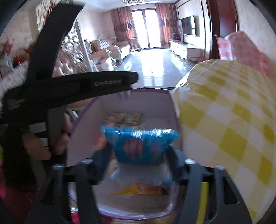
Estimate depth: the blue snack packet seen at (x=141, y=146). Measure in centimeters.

It's roughly 9 cm from the lens.

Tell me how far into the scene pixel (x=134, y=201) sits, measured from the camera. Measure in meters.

About 0.17 m.

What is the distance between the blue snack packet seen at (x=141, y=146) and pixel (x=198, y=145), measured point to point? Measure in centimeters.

Looks like 11 cm.

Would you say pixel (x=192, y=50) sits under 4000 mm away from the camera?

yes

